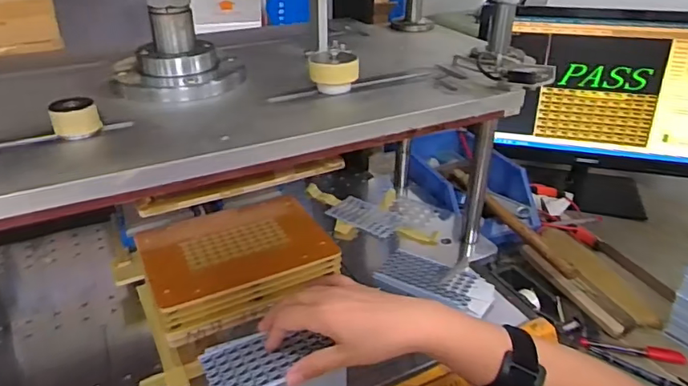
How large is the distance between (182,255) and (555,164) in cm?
77.4

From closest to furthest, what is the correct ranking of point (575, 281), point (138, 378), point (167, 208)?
point (167, 208)
point (138, 378)
point (575, 281)

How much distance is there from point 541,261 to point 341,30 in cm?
43.9

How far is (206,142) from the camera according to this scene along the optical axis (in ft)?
1.353

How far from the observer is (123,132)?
437 mm

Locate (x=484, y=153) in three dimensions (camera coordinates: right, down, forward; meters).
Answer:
(0.183, -0.052, 0.683)

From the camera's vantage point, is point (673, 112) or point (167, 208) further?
point (673, 112)

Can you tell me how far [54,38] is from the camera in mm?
1538

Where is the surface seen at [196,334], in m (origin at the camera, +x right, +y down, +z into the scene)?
(-0.150, 0.144, 0.534)

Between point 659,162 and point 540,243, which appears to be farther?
point 659,162

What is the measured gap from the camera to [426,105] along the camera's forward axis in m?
0.500

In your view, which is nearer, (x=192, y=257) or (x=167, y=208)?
(x=167, y=208)

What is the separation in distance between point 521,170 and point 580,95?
193mm

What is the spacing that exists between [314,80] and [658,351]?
0.550 m

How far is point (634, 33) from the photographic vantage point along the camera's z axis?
86.0 cm

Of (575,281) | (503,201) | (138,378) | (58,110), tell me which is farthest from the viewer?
(503,201)

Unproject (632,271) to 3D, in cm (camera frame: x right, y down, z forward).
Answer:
(45.2, 12.4, 82.5)

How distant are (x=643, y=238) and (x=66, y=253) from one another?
900mm

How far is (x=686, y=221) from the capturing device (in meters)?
0.967

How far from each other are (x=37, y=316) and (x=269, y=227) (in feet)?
0.952

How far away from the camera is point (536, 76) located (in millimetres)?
466

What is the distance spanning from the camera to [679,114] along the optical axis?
3.038ft

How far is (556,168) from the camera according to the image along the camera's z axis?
1.052 meters
